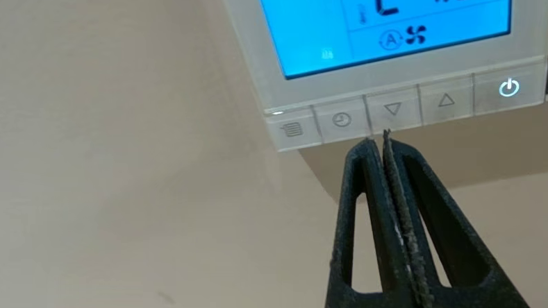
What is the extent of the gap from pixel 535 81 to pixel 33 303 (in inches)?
11.75

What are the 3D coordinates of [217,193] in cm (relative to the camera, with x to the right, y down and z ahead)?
(-2.7, 1.9, 22.0)

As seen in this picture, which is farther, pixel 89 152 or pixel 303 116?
pixel 89 152

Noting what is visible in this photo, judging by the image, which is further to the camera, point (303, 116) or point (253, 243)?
point (253, 243)

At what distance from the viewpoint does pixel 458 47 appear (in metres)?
0.122

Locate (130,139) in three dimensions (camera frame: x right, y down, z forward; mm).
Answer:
(-63, -6, 208)

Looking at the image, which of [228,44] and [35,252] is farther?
[35,252]

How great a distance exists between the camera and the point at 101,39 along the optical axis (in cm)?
18.2

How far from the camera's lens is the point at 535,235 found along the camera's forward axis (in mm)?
196

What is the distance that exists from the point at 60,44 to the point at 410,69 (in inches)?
5.37

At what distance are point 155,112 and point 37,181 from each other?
77 millimetres

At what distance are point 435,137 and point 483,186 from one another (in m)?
0.034

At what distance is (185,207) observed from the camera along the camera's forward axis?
8.96 inches

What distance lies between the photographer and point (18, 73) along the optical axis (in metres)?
0.196

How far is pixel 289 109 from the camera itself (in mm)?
138

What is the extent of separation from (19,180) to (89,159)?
1.60 inches

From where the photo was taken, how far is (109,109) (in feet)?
0.657

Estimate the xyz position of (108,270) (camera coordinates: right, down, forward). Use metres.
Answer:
(-0.093, 0.067, 0.261)

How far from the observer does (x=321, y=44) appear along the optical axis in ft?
0.413

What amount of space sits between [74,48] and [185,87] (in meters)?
0.044

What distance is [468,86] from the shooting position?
12.8 centimetres
